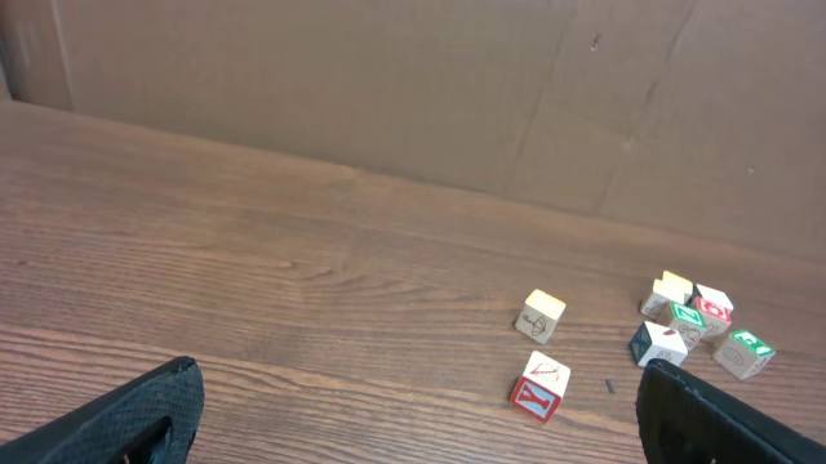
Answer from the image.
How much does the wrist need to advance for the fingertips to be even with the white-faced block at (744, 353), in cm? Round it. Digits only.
22
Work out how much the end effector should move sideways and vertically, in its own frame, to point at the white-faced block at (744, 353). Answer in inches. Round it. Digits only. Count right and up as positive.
(12, -8)
